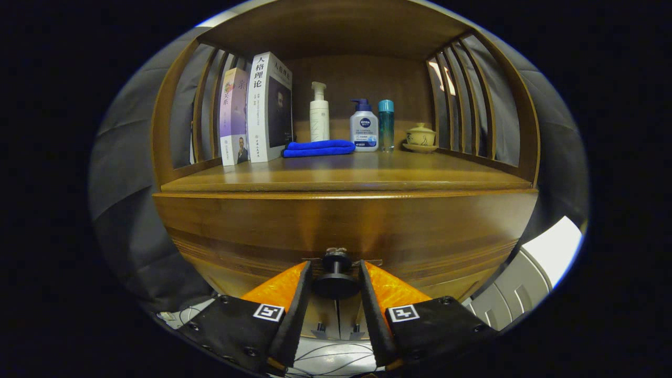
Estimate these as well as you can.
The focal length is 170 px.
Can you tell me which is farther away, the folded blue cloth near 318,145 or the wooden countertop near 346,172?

The folded blue cloth.

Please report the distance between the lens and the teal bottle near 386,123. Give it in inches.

Around 13.3 inches.

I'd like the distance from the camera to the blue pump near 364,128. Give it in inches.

Around 13.0 inches.

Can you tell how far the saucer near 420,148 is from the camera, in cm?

Around 34.6 centimeters.

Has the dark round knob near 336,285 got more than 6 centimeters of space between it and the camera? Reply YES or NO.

YES.

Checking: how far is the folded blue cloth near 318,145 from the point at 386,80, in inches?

Around 12.8 inches.

